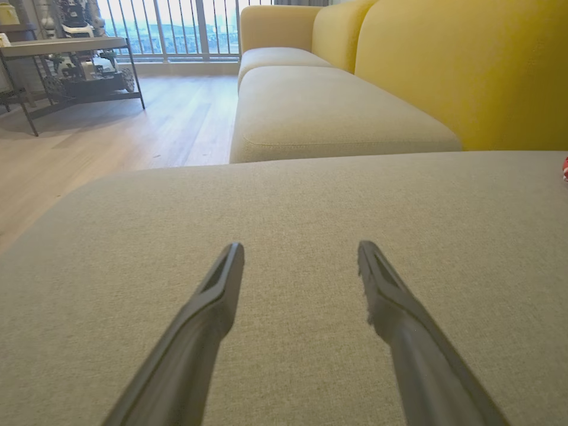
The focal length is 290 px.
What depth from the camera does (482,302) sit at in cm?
21.1

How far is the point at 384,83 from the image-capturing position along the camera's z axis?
1.181 meters

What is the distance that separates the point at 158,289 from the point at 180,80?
3.421m

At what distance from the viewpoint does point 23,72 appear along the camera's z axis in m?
2.178

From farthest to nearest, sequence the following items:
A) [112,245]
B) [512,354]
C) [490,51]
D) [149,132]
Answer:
[149,132]
[490,51]
[112,245]
[512,354]

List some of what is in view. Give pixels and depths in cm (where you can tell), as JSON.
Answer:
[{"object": "yellow backrest", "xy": [500, 65], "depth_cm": 60.9}, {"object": "railed window", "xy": [175, 23]}, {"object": "dark-framed bench", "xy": [56, 47], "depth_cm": 159.3}]

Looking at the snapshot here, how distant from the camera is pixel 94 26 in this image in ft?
7.633

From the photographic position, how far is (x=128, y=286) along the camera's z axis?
23.7 centimetres

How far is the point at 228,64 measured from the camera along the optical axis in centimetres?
354.5

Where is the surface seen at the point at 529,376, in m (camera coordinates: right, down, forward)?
(0.160, 0.106, 0.169)

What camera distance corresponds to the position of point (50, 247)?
0.292 m

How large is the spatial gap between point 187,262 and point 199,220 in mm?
64

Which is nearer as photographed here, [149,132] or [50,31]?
[149,132]

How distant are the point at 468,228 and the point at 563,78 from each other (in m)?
0.568

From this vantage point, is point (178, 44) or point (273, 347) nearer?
point (273, 347)

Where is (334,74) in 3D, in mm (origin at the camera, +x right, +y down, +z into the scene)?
(224, -608, 1283)

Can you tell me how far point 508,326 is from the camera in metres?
0.195

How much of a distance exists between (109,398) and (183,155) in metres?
1.402
